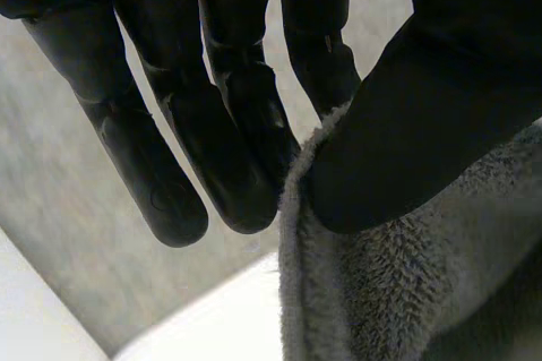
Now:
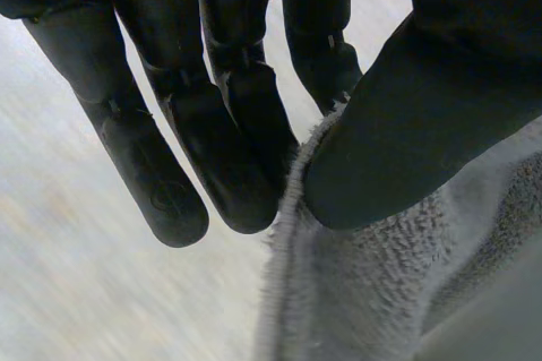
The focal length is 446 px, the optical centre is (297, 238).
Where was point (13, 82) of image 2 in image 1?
out of view
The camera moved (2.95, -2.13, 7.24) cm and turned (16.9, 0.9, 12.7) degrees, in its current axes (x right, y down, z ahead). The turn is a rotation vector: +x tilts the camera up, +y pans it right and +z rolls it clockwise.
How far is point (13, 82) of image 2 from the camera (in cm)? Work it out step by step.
Same point in image 1: out of view, so can't triangulate
Estimated depth ≈ 59.0 cm
